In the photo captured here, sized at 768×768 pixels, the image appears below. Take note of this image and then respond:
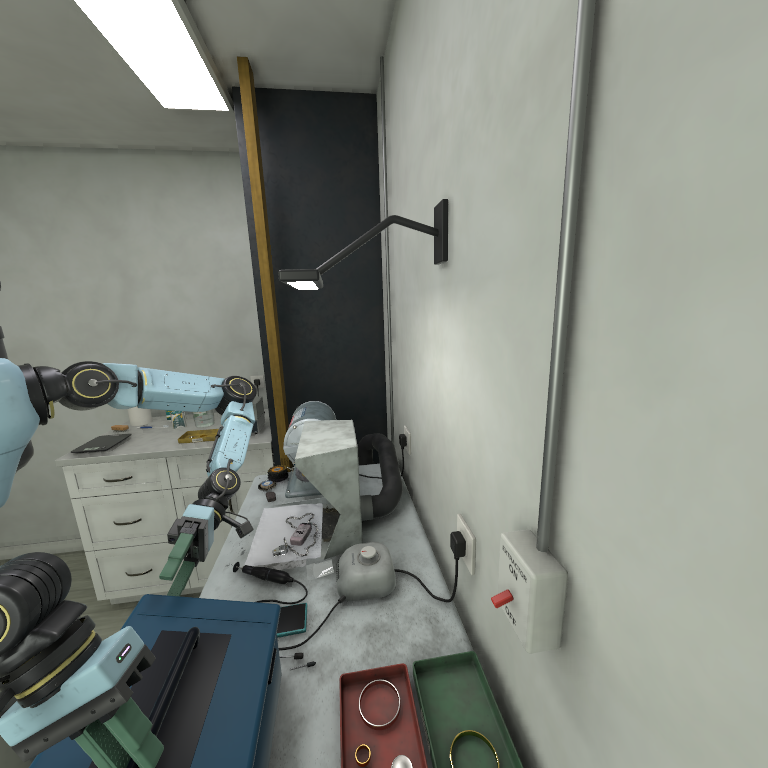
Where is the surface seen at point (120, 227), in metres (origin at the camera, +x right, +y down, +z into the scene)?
(-1.516, -0.900, 1.950)

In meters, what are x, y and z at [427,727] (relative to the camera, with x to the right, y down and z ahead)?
(0.066, 0.522, 0.515)

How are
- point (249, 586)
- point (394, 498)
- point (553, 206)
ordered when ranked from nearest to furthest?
1. point (553, 206)
2. point (249, 586)
3. point (394, 498)

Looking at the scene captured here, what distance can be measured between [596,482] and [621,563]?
0.071m

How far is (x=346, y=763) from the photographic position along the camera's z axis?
49.5 centimetres

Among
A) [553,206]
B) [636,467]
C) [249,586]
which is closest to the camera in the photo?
[636,467]

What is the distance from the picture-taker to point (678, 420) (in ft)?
0.814

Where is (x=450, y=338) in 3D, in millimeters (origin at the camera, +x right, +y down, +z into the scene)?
(143, -98, 727)

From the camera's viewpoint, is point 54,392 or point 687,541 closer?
point 687,541

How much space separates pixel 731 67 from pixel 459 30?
569 millimetres

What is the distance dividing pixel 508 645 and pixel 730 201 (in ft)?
2.072

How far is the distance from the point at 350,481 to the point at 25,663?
632 mm

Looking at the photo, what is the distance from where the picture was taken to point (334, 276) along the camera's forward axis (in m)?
1.598

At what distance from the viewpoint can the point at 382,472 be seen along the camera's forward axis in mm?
1185

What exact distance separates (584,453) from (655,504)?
81 mm

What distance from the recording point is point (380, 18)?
1084 mm

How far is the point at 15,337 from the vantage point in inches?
78.44

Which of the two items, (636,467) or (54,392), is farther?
(54,392)

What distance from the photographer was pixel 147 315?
2.069 m

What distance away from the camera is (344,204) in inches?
60.56

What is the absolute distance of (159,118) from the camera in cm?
159.6

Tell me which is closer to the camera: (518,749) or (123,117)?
(518,749)

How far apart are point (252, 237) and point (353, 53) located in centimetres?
77.7
